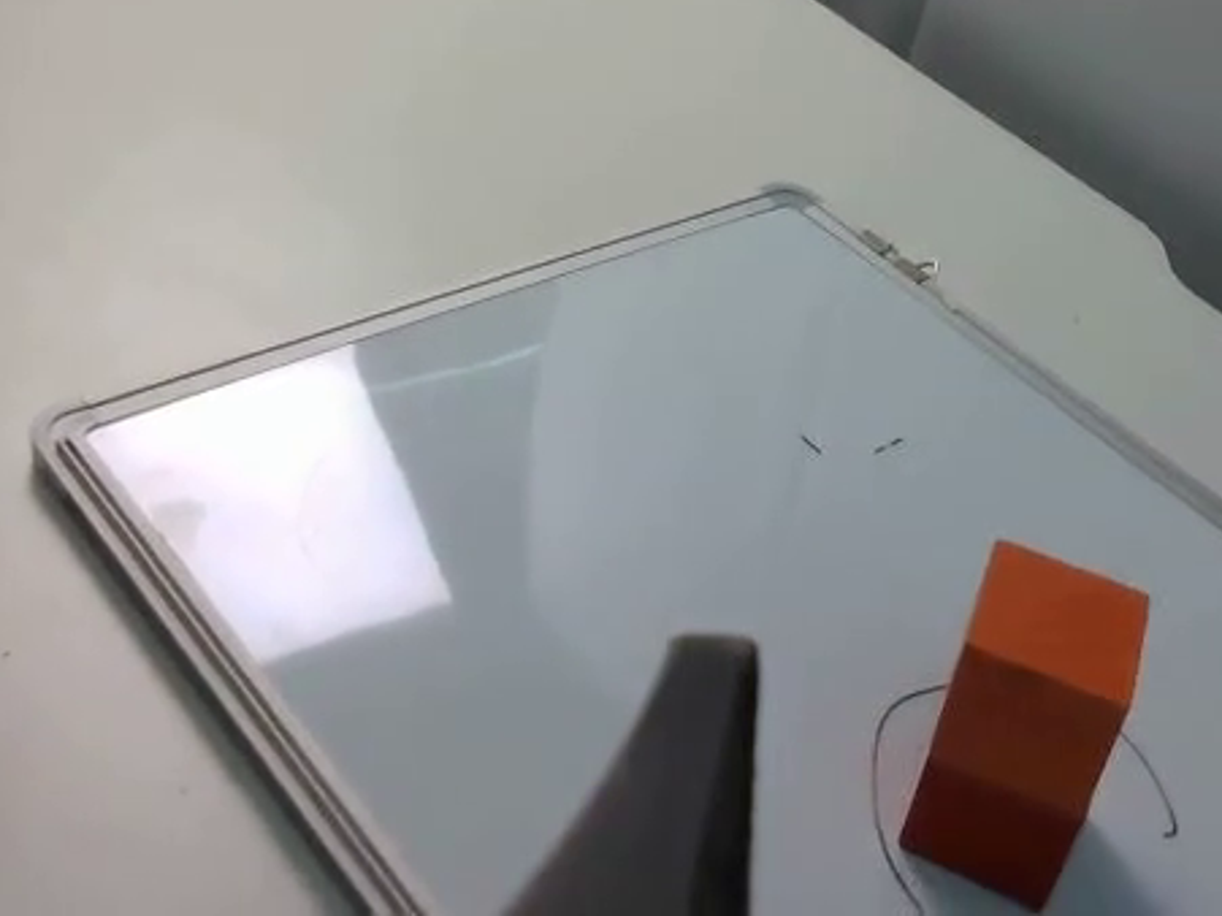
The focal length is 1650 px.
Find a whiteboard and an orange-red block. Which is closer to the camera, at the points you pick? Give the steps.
Whiteboard: at (443, 521), depth ≈ 61.5 cm
Orange-red block: at (1039, 700), depth ≈ 47.2 cm
Comparison: 47.2 < 61.5
Closer: orange-red block
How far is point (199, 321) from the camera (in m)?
0.686
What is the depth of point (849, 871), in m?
0.523
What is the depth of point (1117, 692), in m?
0.463
